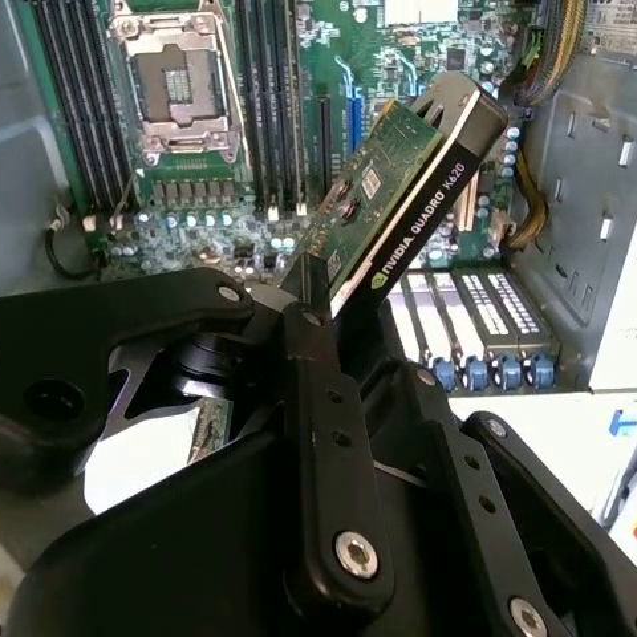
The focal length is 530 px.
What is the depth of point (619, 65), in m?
0.255
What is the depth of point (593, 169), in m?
0.283
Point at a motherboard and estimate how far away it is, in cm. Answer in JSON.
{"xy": [209, 118], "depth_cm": 35.3}
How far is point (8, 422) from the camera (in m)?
0.061
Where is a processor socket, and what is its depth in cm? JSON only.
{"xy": [177, 52], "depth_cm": 33.3}
